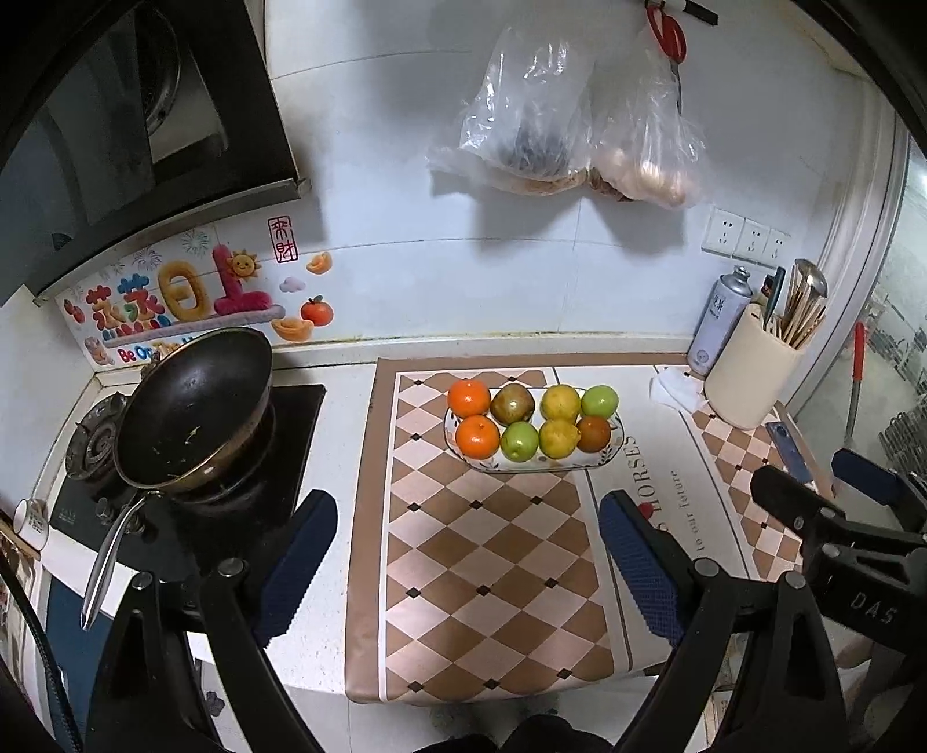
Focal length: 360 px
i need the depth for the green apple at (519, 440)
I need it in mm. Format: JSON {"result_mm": 478}
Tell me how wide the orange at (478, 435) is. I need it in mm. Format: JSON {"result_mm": 60}
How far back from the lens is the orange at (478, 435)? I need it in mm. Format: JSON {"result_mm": 484}
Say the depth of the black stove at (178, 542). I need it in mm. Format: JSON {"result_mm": 380}
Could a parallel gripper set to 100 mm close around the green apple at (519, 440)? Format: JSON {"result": true}
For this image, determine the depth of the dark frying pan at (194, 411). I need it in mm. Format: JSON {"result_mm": 485}
